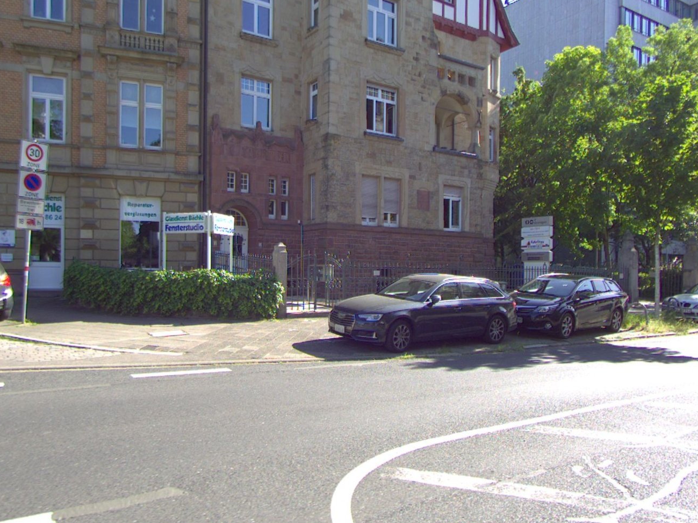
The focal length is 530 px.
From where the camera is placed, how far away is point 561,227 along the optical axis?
3325cm

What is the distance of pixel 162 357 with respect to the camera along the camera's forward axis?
8.29 m

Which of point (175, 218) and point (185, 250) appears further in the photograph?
point (185, 250)

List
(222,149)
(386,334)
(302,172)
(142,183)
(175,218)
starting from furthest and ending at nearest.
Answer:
(302,172) > (222,149) > (142,183) > (175,218) > (386,334)

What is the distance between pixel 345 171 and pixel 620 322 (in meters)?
10.3

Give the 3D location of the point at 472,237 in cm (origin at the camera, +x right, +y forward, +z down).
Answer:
(553, 2481, -105)

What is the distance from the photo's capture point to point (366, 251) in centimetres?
2101

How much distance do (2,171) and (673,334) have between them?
2024 centimetres

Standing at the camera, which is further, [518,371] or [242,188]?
[242,188]

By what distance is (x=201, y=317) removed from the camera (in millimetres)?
12321

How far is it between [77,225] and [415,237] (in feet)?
43.1

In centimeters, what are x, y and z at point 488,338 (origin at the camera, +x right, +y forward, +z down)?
(307, 1221, 165)

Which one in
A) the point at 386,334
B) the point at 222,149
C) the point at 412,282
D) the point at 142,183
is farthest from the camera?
the point at 222,149

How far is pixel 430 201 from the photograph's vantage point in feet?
76.1

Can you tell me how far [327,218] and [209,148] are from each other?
503 cm

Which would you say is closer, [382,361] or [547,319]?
[382,361]

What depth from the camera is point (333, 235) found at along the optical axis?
20.1 metres

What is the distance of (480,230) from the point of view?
25.0 meters

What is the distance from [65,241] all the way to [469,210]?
16.9m

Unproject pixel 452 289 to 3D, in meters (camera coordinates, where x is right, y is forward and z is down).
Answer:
(2.18, 11.64, 0.59)

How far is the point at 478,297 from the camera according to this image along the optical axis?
39.6 ft

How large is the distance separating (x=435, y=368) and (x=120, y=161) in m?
13.8

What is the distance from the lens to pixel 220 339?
9987mm
